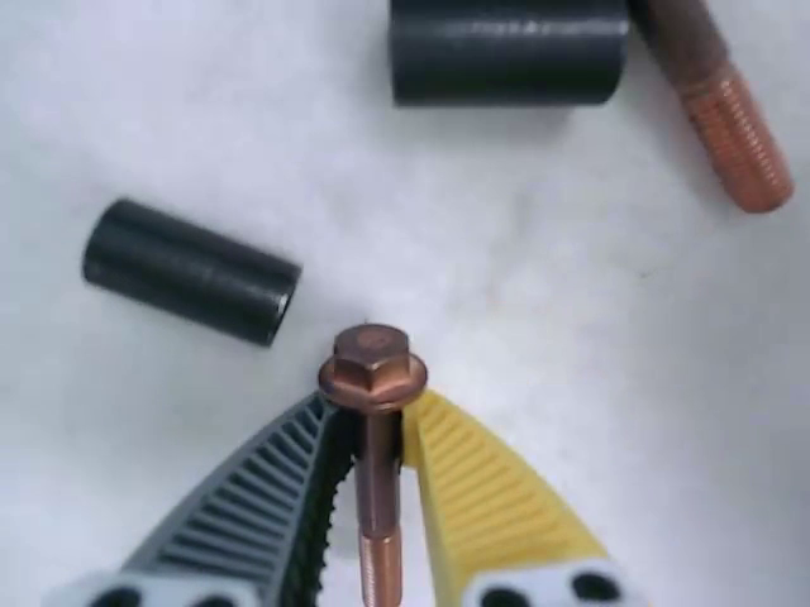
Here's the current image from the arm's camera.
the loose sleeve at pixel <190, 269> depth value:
0.10 m
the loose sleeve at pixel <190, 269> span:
0.03 m
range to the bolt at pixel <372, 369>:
0.10 m
